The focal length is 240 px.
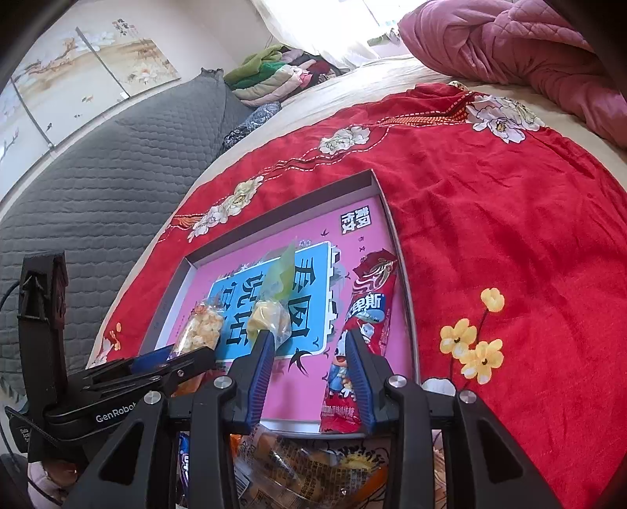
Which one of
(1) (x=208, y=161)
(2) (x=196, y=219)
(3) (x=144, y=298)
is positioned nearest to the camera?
(3) (x=144, y=298)

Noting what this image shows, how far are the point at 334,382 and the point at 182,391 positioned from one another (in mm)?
126

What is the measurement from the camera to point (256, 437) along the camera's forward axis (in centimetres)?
9.6

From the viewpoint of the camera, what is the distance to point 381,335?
0.127 metres

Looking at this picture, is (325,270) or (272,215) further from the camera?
(272,215)

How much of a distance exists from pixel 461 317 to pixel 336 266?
112mm

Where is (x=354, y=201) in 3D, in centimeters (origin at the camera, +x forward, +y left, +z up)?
(24.8, -4.6, 7.8)

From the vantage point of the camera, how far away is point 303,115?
0.703 m

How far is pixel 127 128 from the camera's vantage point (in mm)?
684

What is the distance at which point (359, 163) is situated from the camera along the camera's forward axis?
28.6cm

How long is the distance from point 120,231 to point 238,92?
143.1 centimetres

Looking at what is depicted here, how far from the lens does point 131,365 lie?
15.8 centimetres

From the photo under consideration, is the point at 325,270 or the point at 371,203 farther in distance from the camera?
the point at 371,203

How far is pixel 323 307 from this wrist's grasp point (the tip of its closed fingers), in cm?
5.6

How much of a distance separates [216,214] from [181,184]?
2.081 ft

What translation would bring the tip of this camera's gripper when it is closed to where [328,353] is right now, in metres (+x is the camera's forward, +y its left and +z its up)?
(0.026, -0.010, -0.017)

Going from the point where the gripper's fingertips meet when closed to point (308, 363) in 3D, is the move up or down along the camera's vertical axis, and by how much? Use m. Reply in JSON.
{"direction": "down", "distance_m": 0.025}

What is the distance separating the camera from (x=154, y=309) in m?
0.335

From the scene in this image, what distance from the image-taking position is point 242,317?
22.3 cm

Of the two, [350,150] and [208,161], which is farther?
[208,161]

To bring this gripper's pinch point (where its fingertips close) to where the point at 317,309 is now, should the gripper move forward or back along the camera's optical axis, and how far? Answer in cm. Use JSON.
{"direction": "forward", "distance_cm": 5.6}

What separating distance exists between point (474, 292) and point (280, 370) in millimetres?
144

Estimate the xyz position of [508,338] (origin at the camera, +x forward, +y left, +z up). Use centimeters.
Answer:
(10.0, -11.4, -3.7)

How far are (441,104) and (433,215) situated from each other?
252mm

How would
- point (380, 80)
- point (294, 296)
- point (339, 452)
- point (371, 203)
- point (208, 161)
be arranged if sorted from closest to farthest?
point (339, 452) < point (294, 296) < point (371, 203) < point (380, 80) < point (208, 161)

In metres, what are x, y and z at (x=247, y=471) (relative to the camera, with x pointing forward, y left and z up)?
(0.090, 0.033, -0.103)

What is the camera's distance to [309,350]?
0.165 metres
